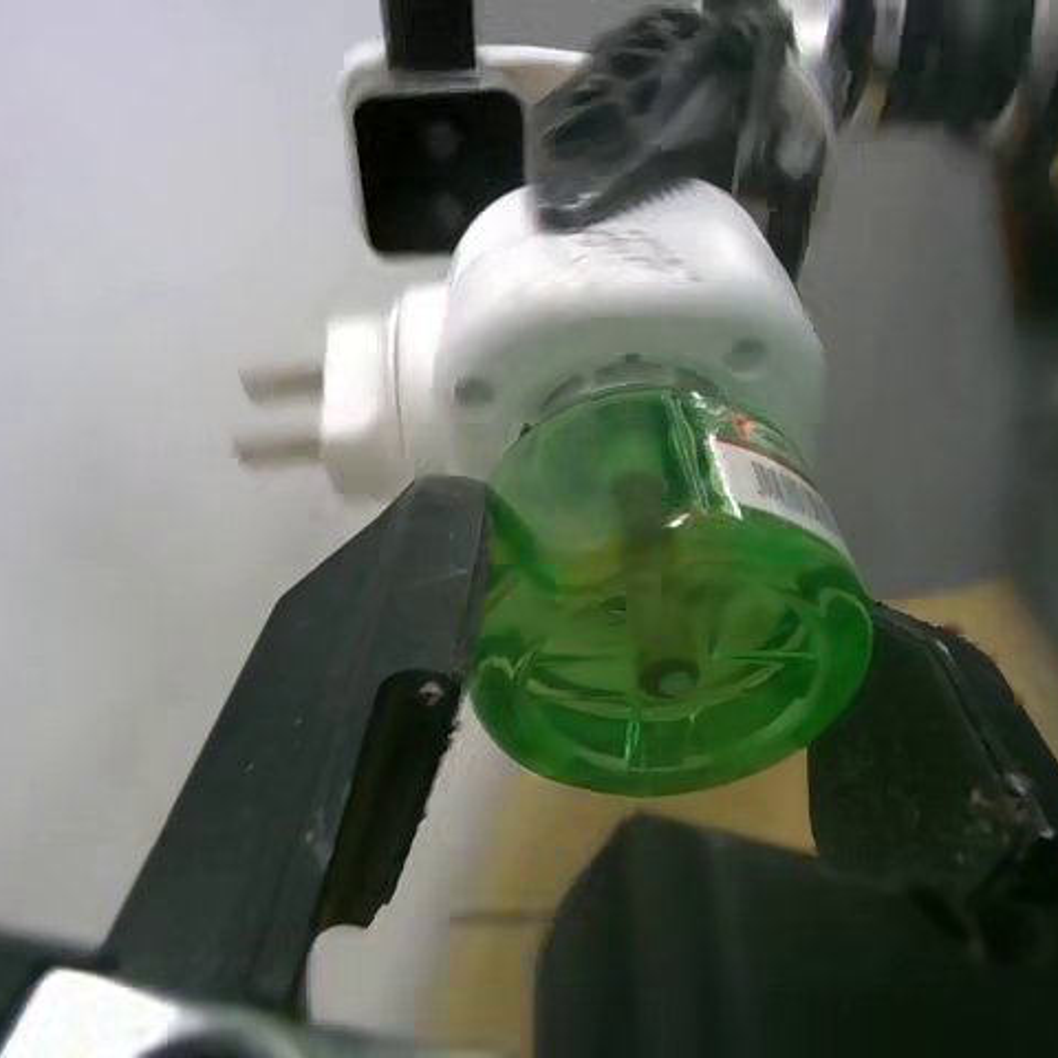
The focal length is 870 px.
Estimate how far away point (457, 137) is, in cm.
20.7
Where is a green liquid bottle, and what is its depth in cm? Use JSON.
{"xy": [675, 622], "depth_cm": 9.0}
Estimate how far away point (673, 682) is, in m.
0.094
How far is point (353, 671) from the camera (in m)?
0.066
